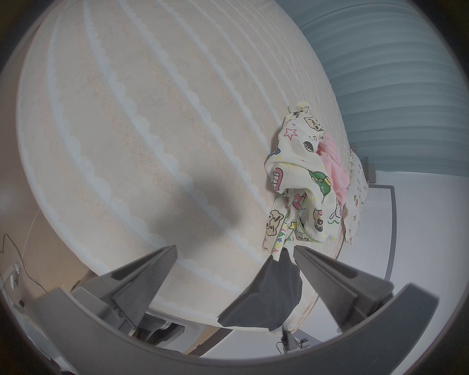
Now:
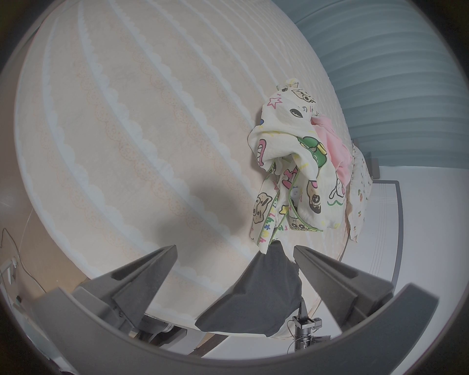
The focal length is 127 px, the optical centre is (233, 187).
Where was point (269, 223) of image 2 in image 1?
[281, 237]
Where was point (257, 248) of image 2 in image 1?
[268, 255]
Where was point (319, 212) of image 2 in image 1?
[321, 230]
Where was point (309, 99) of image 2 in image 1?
[319, 128]
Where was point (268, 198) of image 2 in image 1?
[280, 215]
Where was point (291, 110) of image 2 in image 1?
[304, 143]
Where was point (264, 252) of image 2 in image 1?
[277, 259]
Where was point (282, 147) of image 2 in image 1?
[298, 181]
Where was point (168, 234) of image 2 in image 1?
[203, 250]
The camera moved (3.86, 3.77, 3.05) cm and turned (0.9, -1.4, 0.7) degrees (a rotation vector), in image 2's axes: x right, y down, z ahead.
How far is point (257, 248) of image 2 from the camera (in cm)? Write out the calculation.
Same point in image 1: (268, 255)
Lens distortion: too large to triangulate
Depth ≈ 21.5 cm
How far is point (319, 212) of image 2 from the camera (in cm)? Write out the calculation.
Same point in image 1: (321, 230)
Lens distortion: too large to triangulate
Depth ≈ 12.7 cm
